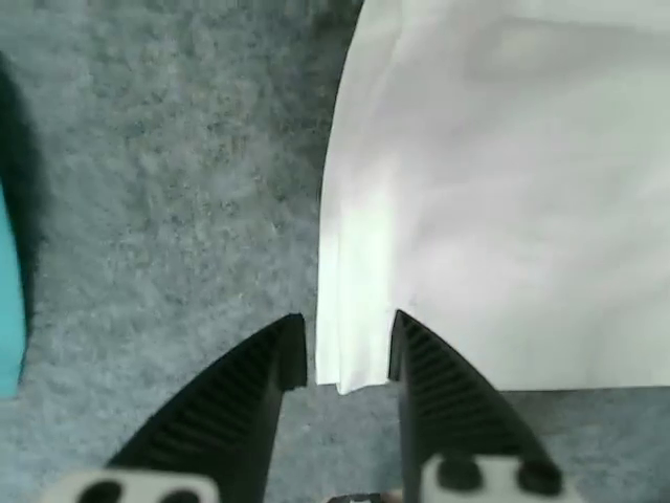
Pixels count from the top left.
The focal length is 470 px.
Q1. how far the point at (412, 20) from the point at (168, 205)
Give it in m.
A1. 0.086 m

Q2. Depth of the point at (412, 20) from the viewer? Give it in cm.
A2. 12.1 cm

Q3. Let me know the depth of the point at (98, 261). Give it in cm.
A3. 14.9 cm

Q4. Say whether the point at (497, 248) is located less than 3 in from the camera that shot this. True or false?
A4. False

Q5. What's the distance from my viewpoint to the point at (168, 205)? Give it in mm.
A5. 142 mm

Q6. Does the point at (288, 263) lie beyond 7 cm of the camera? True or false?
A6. True

